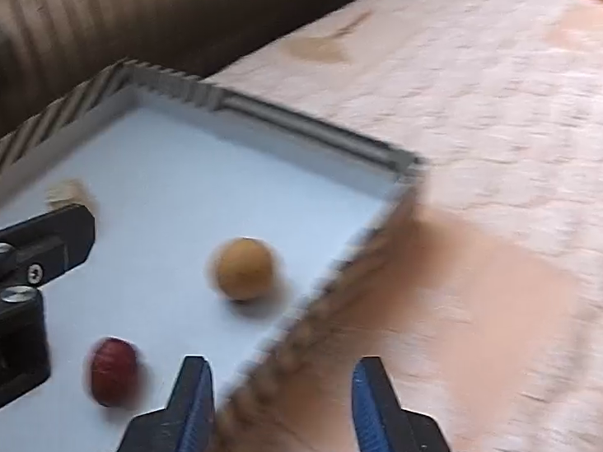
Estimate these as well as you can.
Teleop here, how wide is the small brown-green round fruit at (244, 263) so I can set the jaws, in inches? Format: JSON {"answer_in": 1.0}
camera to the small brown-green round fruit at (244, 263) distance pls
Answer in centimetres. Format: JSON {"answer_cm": 20.5}
